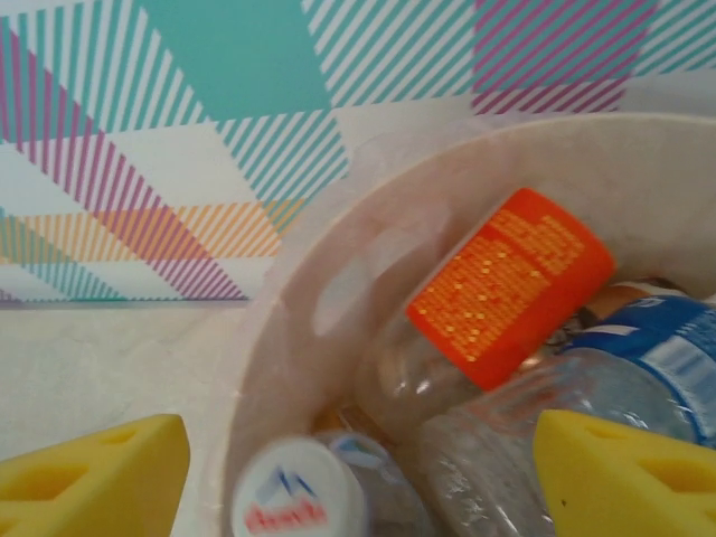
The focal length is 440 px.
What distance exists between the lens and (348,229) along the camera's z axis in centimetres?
18.3

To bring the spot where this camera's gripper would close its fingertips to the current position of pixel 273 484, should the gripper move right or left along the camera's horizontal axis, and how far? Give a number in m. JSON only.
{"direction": "left", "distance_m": 0.024}

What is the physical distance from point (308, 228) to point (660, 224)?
0.172 meters

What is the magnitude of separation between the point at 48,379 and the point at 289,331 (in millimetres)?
505

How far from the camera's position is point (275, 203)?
0.376 meters

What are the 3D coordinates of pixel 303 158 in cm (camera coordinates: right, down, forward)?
(-3.6, -8.3, 32.6)

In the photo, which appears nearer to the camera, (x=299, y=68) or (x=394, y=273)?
(x=394, y=273)

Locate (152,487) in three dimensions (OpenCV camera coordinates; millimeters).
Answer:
(-36, 39, 79)

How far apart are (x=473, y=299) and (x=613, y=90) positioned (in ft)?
0.565

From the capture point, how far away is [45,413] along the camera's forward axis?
50.5cm

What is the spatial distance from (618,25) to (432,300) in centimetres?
17.4

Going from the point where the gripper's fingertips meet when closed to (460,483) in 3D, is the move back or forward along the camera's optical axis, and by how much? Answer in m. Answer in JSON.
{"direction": "forward", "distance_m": 0.055}

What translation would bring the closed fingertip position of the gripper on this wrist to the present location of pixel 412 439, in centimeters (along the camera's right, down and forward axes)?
(2.5, 4.2, 10.6)

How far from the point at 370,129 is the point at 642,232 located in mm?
172

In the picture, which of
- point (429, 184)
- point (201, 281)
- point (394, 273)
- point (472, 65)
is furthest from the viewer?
point (201, 281)

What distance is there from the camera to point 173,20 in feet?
0.788

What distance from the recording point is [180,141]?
1.057ft

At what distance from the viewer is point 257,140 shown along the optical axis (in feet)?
1.031

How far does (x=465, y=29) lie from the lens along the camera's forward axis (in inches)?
9.09

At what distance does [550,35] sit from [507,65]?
0.084ft

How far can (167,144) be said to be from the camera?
326 millimetres

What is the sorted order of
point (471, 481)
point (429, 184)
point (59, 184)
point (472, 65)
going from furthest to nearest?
point (59, 184) → point (472, 65) → point (429, 184) → point (471, 481)

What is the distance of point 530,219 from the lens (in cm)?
17.7

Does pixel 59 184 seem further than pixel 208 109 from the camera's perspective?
Yes

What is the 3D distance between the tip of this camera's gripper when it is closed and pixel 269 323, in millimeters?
78

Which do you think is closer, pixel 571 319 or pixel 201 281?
pixel 571 319

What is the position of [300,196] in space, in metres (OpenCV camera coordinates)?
(-0.043, -0.061, 0.365)
